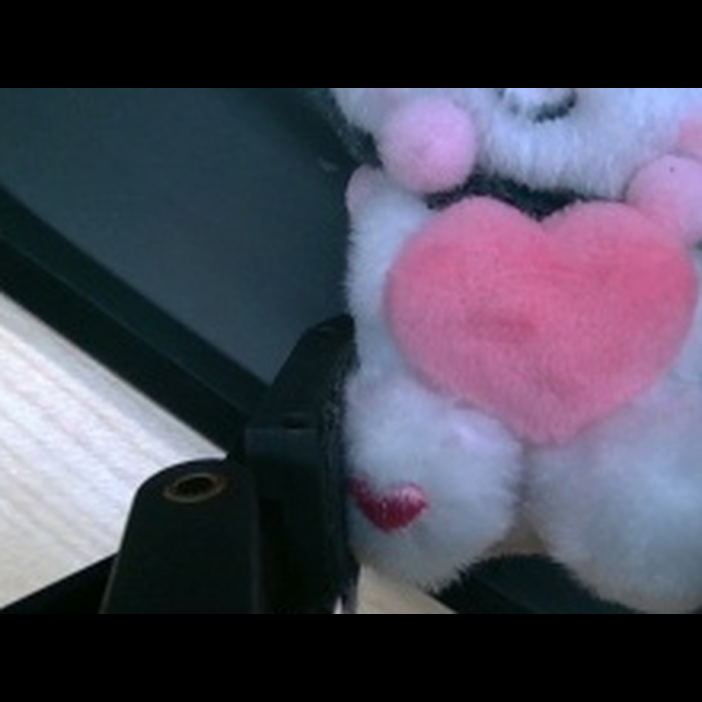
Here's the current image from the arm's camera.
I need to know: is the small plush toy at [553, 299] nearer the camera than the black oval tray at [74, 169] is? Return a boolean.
true

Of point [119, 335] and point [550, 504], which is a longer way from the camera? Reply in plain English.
Looks like point [119, 335].

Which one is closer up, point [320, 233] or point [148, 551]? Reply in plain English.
Point [148, 551] is closer to the camera.

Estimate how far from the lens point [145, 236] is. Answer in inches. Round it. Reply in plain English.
Close to 6 inches.

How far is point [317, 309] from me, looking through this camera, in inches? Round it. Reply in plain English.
It's 6 inches away.

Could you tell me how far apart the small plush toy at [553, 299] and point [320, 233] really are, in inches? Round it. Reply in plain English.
Best guess: 4 inches.

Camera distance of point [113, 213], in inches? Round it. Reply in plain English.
7 inches from the camera.

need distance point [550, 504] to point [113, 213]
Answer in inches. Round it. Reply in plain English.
Best guess: 5 inches.

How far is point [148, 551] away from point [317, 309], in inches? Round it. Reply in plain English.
About 4 inches.

